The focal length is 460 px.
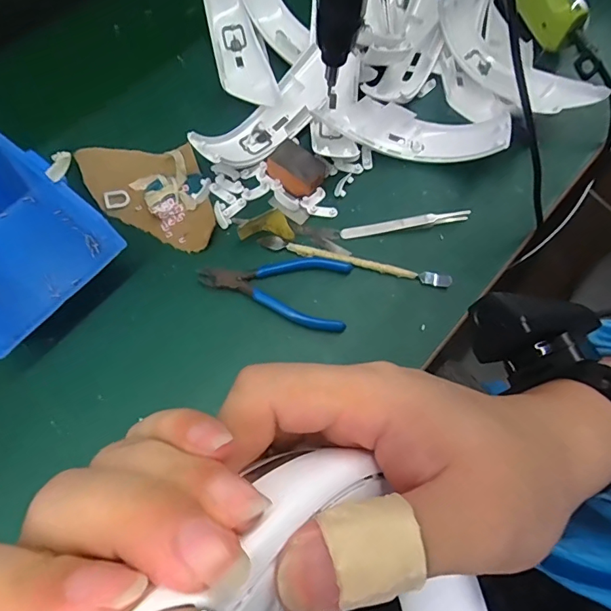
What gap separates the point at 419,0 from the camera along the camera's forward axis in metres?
0.466

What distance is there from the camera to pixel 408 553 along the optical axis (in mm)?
120

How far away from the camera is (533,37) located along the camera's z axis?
436mm

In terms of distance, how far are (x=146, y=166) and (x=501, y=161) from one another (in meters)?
0.313

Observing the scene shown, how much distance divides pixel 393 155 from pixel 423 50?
12.3cm

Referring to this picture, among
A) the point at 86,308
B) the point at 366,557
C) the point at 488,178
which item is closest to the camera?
the point at 366,557

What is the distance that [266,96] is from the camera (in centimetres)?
42.6

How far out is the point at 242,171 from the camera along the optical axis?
420mm

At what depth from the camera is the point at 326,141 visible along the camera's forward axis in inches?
17.04

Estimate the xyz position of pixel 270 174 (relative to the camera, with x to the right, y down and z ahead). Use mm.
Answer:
(-32, -119, 421)

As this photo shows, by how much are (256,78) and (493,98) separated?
0.224 metres

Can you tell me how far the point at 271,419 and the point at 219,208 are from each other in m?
0.291

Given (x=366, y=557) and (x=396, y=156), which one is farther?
(x=396, y=156)

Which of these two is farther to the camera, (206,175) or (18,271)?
(206,175)

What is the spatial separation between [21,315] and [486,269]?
379mm

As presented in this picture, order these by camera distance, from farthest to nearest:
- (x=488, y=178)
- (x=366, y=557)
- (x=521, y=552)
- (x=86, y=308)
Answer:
1. (x=488, y=178)
2. (x=86, y=308)
3. (x=521, y=552)
4. (x=366, y=557)

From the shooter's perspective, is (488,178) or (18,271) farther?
(488,178)

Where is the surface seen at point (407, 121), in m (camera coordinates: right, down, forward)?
(0.096, -0.173, 0.435)

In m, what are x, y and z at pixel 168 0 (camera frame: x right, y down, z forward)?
(-0.149, -0.330, 0.503)

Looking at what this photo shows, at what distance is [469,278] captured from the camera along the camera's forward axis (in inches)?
15.75

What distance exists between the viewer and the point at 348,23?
308 millimetres

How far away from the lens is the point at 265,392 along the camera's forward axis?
0.146 meters

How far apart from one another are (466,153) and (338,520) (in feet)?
1.223
